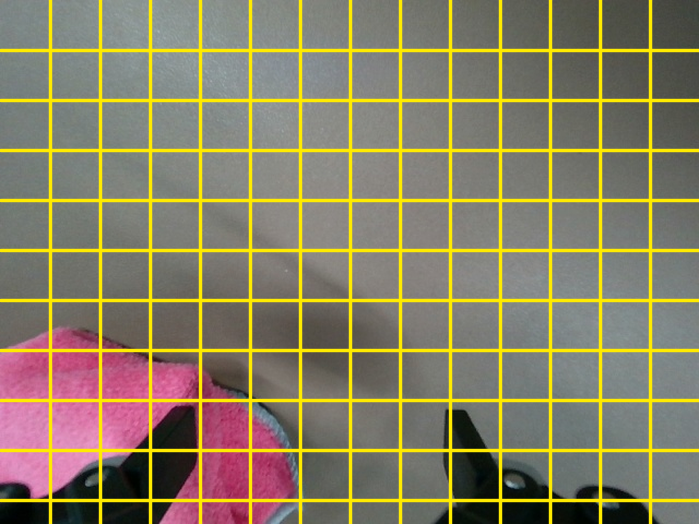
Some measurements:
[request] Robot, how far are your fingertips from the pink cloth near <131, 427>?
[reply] I estimate 6.8 cm.
